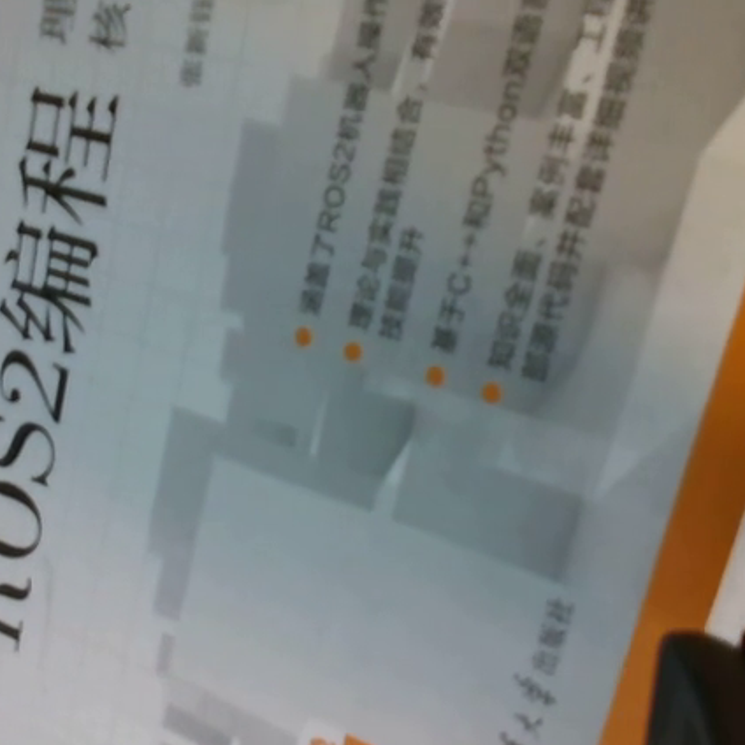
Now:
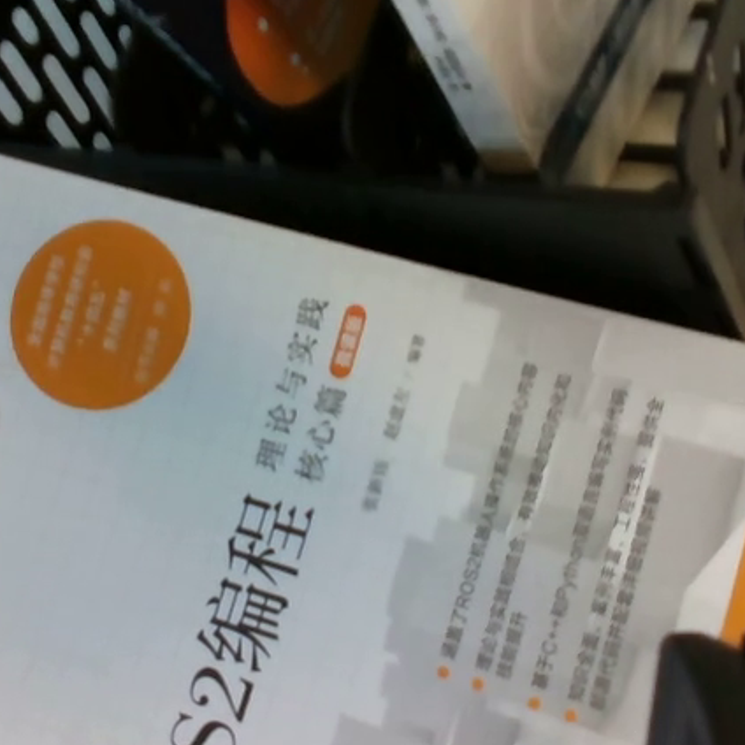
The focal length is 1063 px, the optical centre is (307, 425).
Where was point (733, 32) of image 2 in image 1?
out of view
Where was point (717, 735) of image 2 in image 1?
on the gripper
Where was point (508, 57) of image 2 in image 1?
out of view
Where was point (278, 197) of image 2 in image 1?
out of view
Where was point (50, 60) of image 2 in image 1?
out of view
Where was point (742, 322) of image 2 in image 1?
out of view
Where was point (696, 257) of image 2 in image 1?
out of view
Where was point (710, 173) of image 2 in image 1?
out of view
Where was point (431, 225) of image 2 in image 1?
out of view
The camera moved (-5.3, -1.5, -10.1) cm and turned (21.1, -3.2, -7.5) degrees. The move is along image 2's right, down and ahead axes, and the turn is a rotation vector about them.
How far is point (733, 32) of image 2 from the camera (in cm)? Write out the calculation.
In image 1: out of view, so can't triangulate
Depth by eye ~ 21.8 cm
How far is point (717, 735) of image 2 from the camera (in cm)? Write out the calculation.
In image 1: it moves with the camera, so can't triangulate
Depth by eye ~ 9.3 cm
